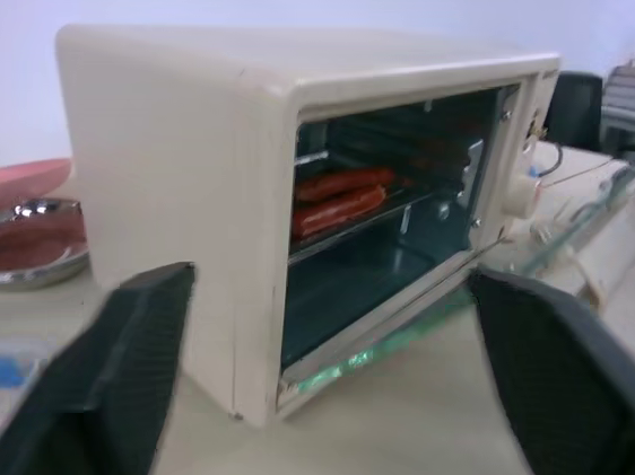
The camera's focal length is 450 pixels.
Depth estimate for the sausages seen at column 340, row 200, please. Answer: approx. 34.3 centimeters
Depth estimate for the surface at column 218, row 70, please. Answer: approx. 17.0 centimeters
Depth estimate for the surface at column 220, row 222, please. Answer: approx. 19.3 centimeters
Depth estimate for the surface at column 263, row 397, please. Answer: approx. 22.3 centimeters
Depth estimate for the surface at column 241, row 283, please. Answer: approx. 20.0 centimeters
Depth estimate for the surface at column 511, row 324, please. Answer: approx. 8.5 centimeters
